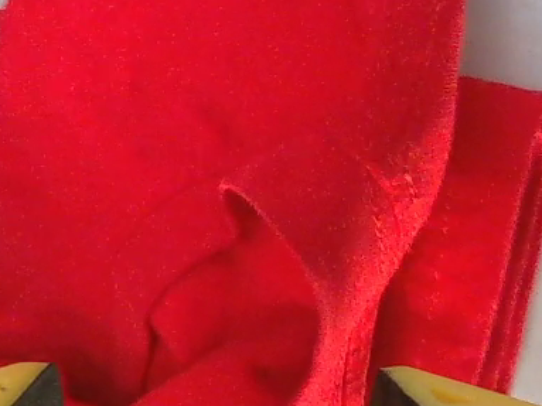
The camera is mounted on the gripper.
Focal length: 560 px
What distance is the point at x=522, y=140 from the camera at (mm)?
~114 mm.
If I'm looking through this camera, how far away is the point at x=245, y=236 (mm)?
~139 mm.
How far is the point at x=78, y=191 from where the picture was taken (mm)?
~169 mm.
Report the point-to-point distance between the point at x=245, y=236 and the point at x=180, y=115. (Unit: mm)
~37 mm.
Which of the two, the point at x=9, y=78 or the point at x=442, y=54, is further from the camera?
The point at x=9, y=78.
